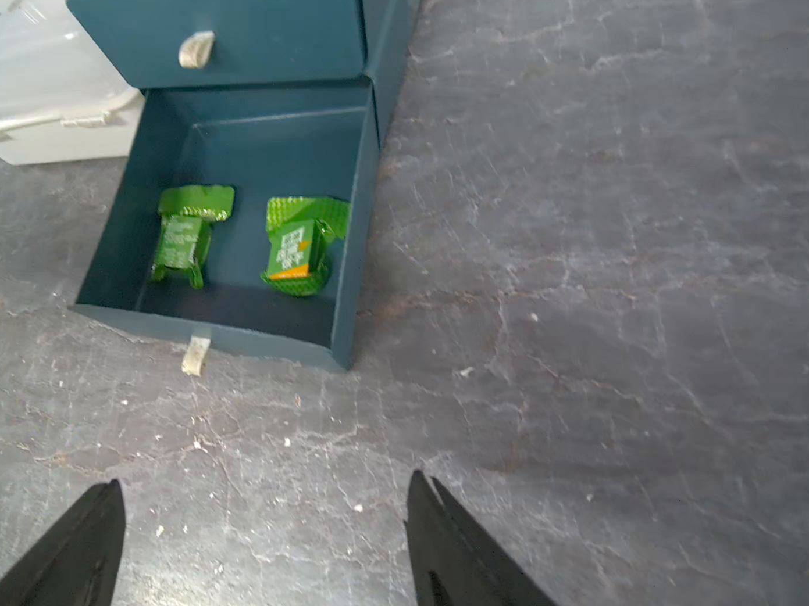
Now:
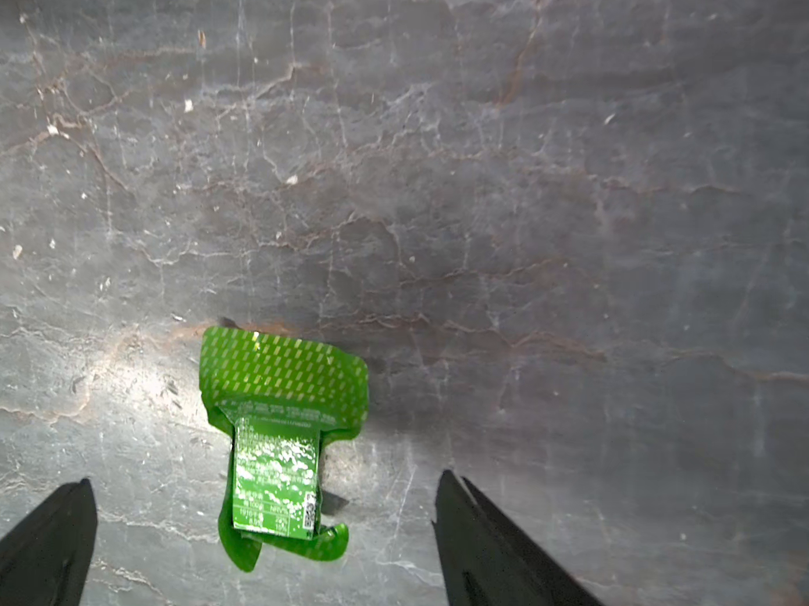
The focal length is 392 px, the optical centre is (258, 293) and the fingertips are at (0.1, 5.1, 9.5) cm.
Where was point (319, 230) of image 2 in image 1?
[380, 552]
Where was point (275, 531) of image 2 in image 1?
out of view
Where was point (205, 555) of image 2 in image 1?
out of view
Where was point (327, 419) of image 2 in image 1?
out of view
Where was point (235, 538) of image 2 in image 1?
out of view
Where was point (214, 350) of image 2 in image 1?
out of view
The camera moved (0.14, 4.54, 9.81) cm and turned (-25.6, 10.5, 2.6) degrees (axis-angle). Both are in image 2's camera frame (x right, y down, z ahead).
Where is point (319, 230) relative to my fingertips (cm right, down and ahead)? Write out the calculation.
Match in image 1: (380, 552)
Lens distortion: small, but non-square pixels can throw off triangulation
Depth: about 15.5 cm
Right of the camera: about 2.4 cm
Down from the camera: about -2.3 cm
From the fingertips = (right, down, depth) - fingertips = (2.4, -2.3, 15.5) - (0.1, 5.1, 9.5) = (2.3, -7.4, 6.0) cm
Between the fingers? no
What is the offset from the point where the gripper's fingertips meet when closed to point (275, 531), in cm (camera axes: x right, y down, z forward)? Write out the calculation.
Match in image 1: out of view, so can't triangulate
Depth: about 14.3 cm
Right of the camera: about 0.6 cm
Down from the camera: about 8.2 cm
From the fingertips = (right, down, depth) - fingertips = (0.6, 8.2, 14.3) - (0.1, 5.1, 9.5) = (0.5, 3.1, 4.8) cm
Between the fingers? no
